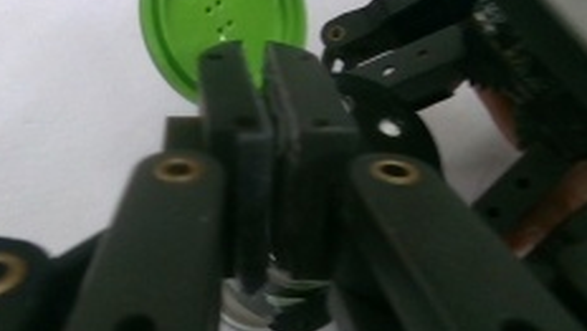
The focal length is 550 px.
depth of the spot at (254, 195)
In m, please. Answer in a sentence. The distance between the lens and the spot at (254, 195) is 0.089 m.
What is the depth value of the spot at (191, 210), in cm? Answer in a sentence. Relative to the camera, the spot at (191, 210) sits at a depth of 7.2 cm.
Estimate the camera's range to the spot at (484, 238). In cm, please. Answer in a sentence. The estimated depth of the spot at (484, 238) from the camera is 7.1 cm.
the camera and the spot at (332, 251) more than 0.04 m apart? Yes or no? yes
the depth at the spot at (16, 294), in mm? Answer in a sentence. The spot at (16, 294) sits 59 mm from the camera.
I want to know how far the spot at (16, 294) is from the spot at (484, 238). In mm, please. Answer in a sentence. The spot at (484, 238) lies at a distance from the spot at (16, 294) of about 55 mm.
